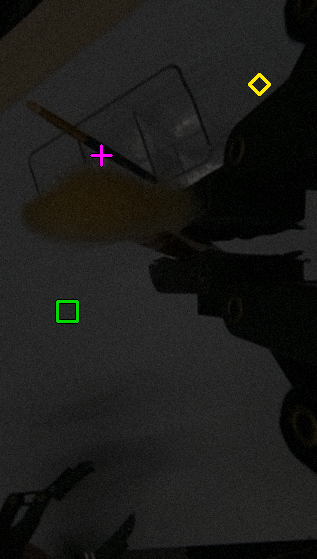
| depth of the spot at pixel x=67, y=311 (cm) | 38.2 |
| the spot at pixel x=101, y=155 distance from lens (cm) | 26.4 |
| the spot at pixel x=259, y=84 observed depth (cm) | 29.4 |
